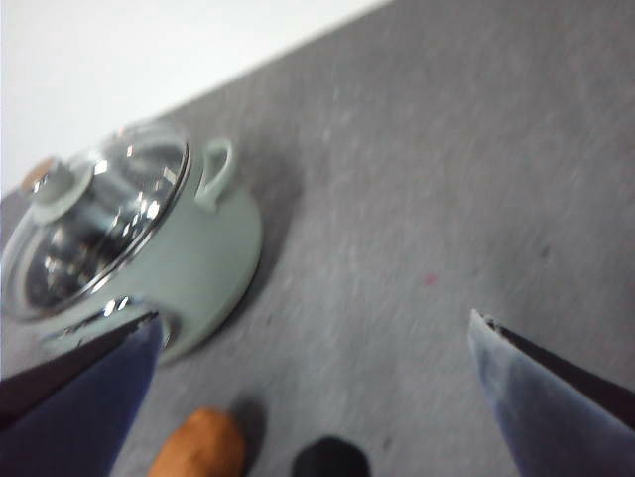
Query: Does the right side of the frame lie nearer to the pot at 166,252 than the left side does?
A. yes
B. no
Result: B. no
Query: After spinning the image a full circle, would the lid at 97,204 lie left or right of centre?
A. right
B. left
Result: B. left
